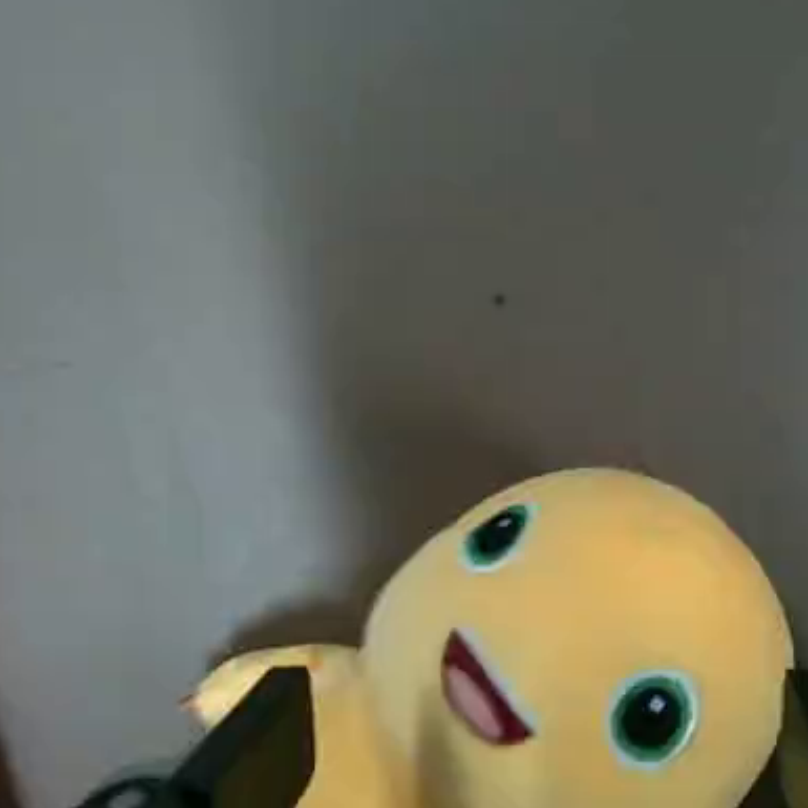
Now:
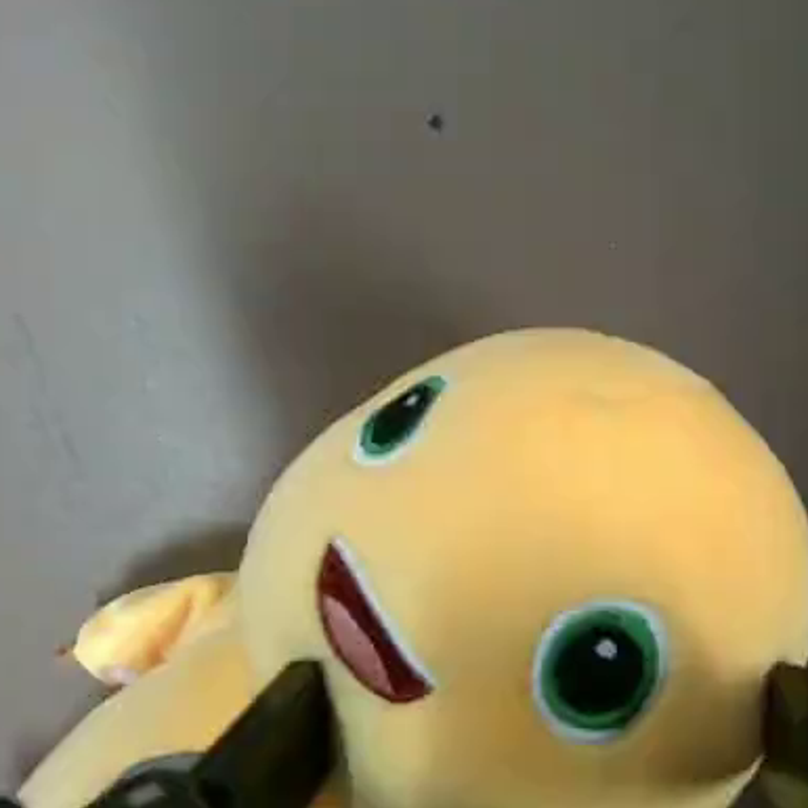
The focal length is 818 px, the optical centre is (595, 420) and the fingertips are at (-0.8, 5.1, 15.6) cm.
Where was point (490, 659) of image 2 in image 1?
[575, 712]
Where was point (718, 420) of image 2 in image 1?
[727, 544]
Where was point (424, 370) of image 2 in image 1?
[507, 497]
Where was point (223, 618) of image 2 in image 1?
[329, 678]
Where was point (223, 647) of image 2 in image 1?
[340, 702]
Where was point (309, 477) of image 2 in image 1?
[423, 577]
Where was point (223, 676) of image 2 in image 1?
[341, 724]
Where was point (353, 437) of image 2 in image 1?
[459, 547]
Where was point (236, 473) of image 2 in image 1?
[329, 557]
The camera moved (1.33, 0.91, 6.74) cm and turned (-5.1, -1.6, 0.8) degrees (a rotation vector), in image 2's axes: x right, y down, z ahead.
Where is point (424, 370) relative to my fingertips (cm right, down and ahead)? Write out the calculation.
Same point in image 1: (507, 497)
Lens distortion: small
Corrected for the turn = (507, 497) rotated by (5.1, 1.6, -0.8) degrees = (531, 425)
Shift in x = 531 - 424 = 107 px
Pixels from centre = 531 - 595 = -64 px
Depth = (focal length * move right - pixels from centre * move ahead) / shift = (818 * 1.33 - (-64) * 6.74) / 107 = (1087.94 - (-431.36)) / 107 = 1519.3 / 107 = 14.2 cm
Right of the camera = (x - centre x) * depth / focal length = (424 - 595) * 14.2 / 818 = -3.0 cm
Down from the camera = (y - centre y) * depth / focal length = (370 - 420) * 14.2 / 818 = -0.9 cm
Offset = (right, down, depth) - fingertips = (-3.0, -0.9, 14.2) - (-0.8, 5.1, 15.6) = (-2.2, -6.0, -1.4) cm
Between the fingers? no
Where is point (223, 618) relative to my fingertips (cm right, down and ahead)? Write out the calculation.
Same point in image 1: (329, 678)
Lens distortion: small
Corrected for the turn = (329, 678) rotated by (5.1, 1.6, -0.8) degrees = (363, 601)
Shift in x = 363 - 223 = 140 px
Pixels from centre = 363 - 595 = -232 px
Depth = (focal length * move right - pixels from centre * move ahead) / shift = (818 * 1.33 - (-232) * 6.74) / 140 = (1087.94 - (-1563.68)) / 140 = 2651.62 / 140 = 18.9 cm
Right of the camera = (x - centre x) * depth / focal length = (223 - 595) * 18.9 / 818 = -8.6 cm
Down from the camera = (y - centre y) * depth / focal length = (618 - 420) * 18.9 / 818 = 4.6 cm
Offset = (right, down, depth) - fingertips = (-8.6, 4.6, 18.9) - (-0.8, 5.1, 15.6) = (-7.8, -0.5, 3.3) cm
Between the fingers? no
